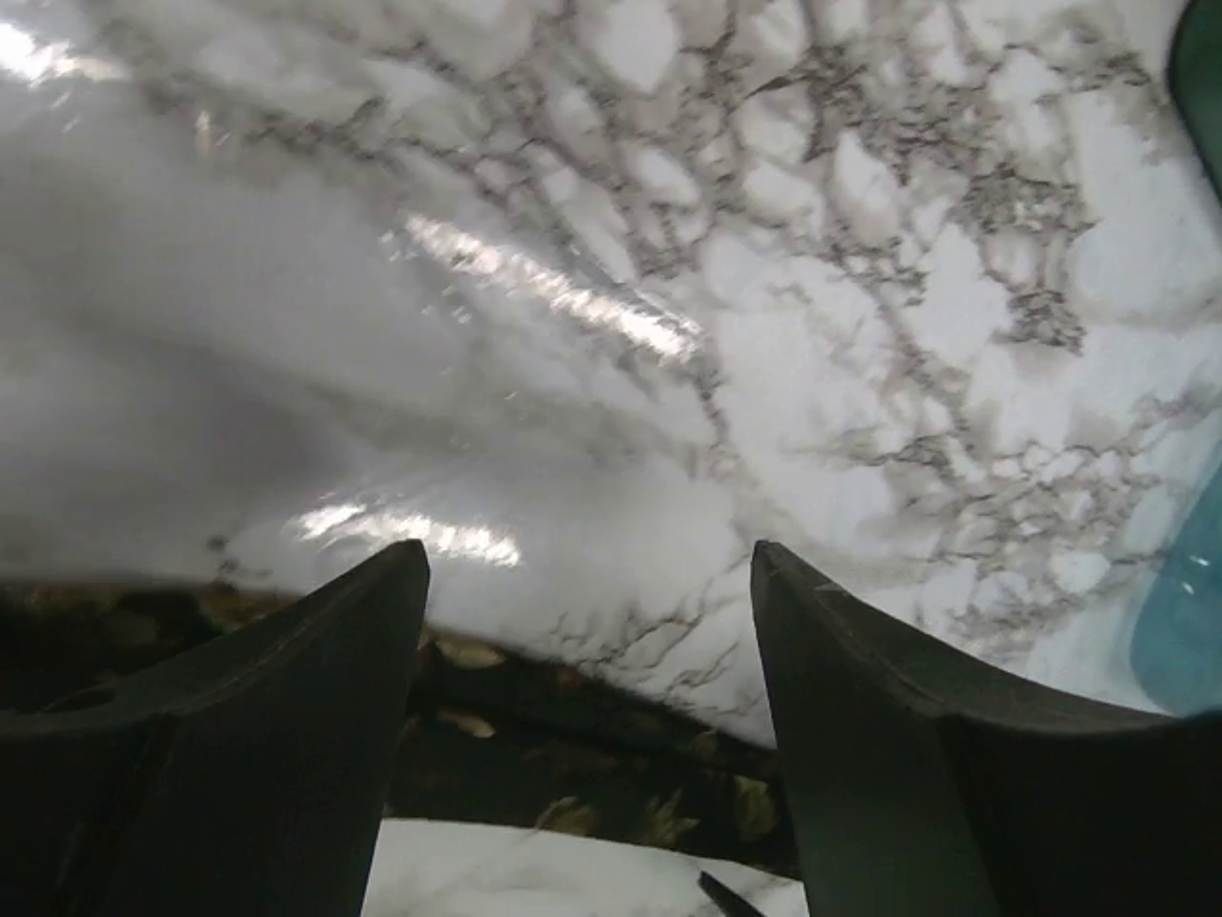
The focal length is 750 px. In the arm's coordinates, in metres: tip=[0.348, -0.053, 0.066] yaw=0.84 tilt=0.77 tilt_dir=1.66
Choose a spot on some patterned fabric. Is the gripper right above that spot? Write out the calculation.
Patterned fabric: at (520, 744)
Where the gripper would land: (484, 488)
Error right in the picture ≈ 0.002 m
Error up in the picture ≈ -0.074 m
Picture right, in the arm's axes = (cos(yaw), sin(yaw)) = (cos(0.84), sin(0.84)) = (0.667, 0.745)
Picture up, in the arm's axes = (-sin(yaw), cos(yaw)) = (-0.745, 0.667)
Move = error right × picture right + error up × picture up = 0.002 × (0.667, 0.745) + (-0.074) × (-0.745, 0.667) = (0.056, -0.048) m
Target = tip + move = (0.348, -0.053) + (0.056, -0.048) = (0.404, -0.101) m
Distance to move = √(0.056² + (-0.048)²) = 0.074 m
Lined up (within 0.02 m)? 0.074 ≥ 0.02, so no
